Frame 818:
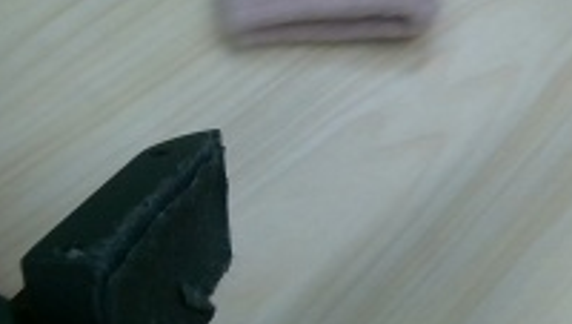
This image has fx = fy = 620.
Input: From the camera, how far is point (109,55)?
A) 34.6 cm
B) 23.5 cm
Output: B) 23.5 cm
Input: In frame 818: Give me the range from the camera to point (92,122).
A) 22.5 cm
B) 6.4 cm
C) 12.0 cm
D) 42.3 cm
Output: A) 22.5 cm
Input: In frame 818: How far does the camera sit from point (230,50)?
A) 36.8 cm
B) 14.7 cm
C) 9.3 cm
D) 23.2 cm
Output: D) 23.2 cm
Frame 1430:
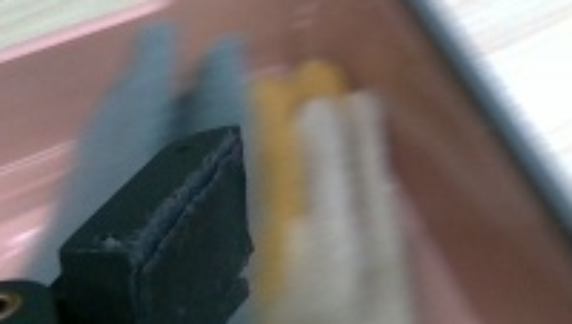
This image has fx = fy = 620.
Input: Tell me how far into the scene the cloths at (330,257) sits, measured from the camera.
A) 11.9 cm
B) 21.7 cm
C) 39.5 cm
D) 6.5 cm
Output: B) 21.7 cm
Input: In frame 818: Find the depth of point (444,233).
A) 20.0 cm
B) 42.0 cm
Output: A) 20.0 cm
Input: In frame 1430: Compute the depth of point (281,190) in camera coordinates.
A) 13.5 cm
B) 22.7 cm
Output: B) 22.7 cm
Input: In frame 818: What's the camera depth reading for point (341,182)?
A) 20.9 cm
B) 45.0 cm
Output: A) 20.9 cm
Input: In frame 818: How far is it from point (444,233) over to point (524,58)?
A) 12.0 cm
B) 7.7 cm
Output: B) 7.7 cm
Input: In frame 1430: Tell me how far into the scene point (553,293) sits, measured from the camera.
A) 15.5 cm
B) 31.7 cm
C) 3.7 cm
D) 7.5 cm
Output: A) 15.5 cm
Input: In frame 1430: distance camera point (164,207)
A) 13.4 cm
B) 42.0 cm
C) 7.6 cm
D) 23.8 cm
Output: C) 7.6 cm
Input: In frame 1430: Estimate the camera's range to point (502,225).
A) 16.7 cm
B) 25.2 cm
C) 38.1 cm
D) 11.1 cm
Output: A) 16.7 cm
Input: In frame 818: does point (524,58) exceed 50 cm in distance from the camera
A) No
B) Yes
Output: A) No
